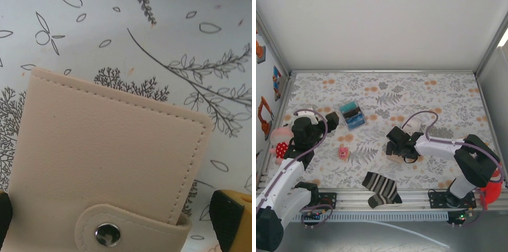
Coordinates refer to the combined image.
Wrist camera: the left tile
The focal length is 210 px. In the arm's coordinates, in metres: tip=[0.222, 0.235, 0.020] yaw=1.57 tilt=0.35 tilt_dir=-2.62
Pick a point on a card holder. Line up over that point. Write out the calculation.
Card holder: pixel (109, 157)
Where the gripper would land: (111, 201)
Error right in the image ≈ 0.001 m
Error up in the image ≈ 0.024 m
Image right, in the arm's axes = (cos(yaw), sin(yaw)) = (cos(1.57), sin(1.57)) = (0.001, 1.000)
Image up, in the arm's axes = (-sin(yaw), cos(yaw)) = (-1.000, 0.001)
Move = error right × image right + error up × image up = 0.001 × (0.001, 1.000) + 0.024 × (-1.000, 0.001) = (-0.024, 0.001) m
New position = tip + move = (0.222, 0.235) + (-0.024, 0.001) = (0.198, 0.236) m
Length of the move = √((-0.024)² + 0.001²) = 0.024 m
Lined up to begin with (within 0.02 m)? 0.024 ≥ 0.02, so no
